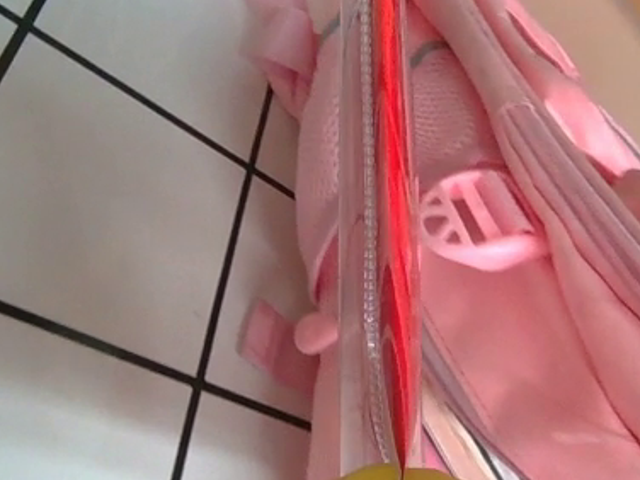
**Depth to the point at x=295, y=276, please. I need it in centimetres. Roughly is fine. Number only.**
29

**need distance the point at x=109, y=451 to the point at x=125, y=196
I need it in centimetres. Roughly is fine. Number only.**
9

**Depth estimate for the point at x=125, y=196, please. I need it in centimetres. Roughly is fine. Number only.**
25

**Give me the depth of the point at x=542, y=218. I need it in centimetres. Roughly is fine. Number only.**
19

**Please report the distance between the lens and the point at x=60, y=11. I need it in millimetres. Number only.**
262

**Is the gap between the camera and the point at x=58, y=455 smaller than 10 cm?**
Nope

